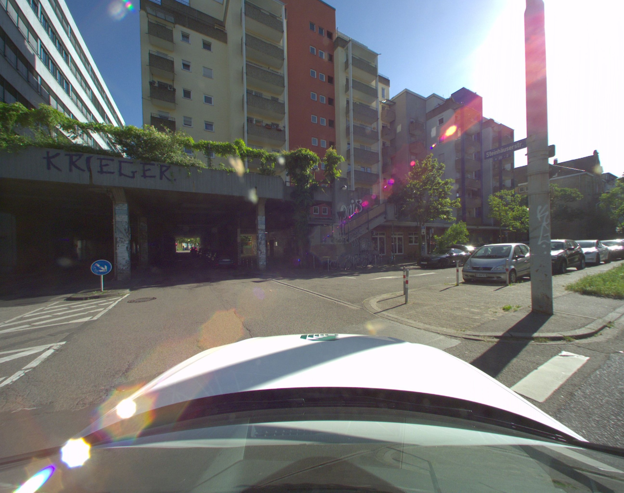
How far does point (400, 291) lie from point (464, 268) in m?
3.53

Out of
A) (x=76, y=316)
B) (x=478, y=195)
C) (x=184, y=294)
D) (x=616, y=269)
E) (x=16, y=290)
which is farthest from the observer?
(x=478, y=195)

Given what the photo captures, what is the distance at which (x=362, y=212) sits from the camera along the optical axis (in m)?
18.9

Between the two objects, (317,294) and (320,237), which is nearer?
(317,294)

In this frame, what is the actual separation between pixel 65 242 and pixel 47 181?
21102 millimetres

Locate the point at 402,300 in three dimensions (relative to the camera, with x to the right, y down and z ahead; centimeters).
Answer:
(243, 154, 658)

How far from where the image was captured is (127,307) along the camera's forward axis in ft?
23.0

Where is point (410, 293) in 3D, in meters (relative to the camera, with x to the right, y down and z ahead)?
(3.08, 1.56, 7.60)

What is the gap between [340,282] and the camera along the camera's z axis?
1061 cm

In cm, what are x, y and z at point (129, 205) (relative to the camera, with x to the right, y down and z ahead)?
(-1082, -226, 1355)

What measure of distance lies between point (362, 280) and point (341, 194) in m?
8.59

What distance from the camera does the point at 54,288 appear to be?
1195 cm

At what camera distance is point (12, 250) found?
17937 millimetres

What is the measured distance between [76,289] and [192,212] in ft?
39.0

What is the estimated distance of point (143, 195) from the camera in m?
13.6

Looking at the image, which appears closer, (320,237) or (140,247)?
(320,237)

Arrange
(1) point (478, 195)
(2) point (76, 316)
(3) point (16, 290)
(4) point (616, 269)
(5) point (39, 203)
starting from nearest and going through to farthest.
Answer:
(2) point (76, 316) < (4) point (616, 269) < (3) point (16, 290) < (5) point (39, 203) < (1) point (478, 195)

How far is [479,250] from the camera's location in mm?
10195

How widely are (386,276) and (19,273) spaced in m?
27.3

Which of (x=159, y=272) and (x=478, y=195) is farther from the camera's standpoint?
(x=478, y=195)

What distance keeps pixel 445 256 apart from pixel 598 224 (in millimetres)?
45463

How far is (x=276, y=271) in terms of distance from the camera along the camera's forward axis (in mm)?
16108

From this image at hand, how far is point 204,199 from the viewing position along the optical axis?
15654 mm
